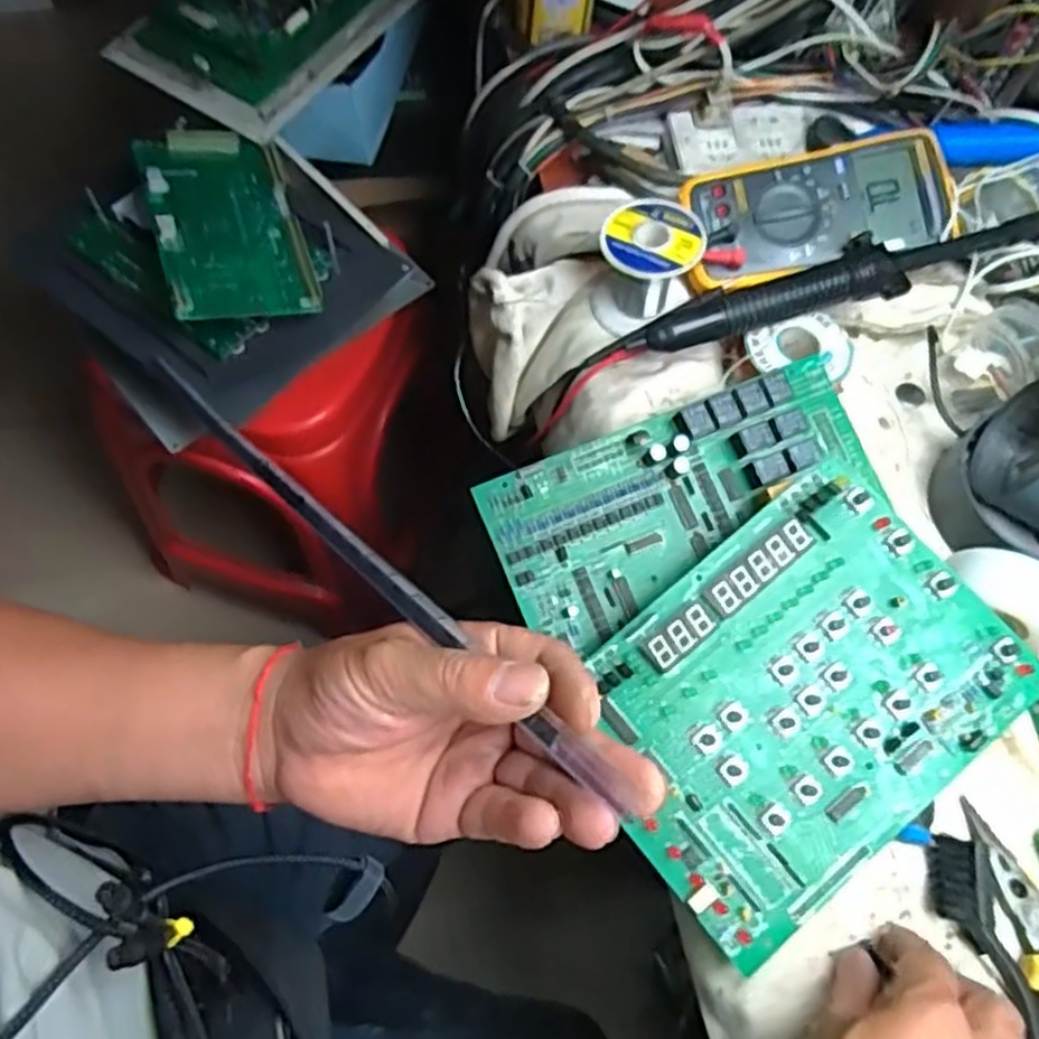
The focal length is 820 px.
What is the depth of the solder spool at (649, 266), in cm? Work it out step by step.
Edge pixels: (633, 199), (632, 331)
Actual size ~ 8.7 cm
Apparent size = sqrt((633 - 632)**2 + (331 - 199)**2) = 132 px
Depth = focal length * actual size / apparent size = 820 * 8.7 / 132 = 54.0 cm
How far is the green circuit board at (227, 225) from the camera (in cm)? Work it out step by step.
Edge pixels: (199, 130), (252, 318)
Actual size ~ 17.0 cm
Apparent size = sqrt((252 - 199)**2 + (318 - 130)**2) = 195 px
Depth = focal length * actual size / apparent size = 820 * 17.0 / 195 = 71.5 cm
